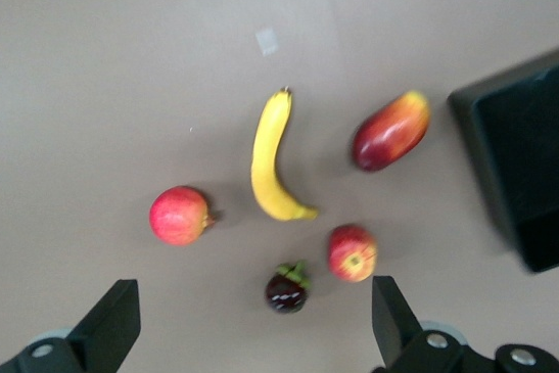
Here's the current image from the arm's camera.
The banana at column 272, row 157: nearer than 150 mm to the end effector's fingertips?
No.

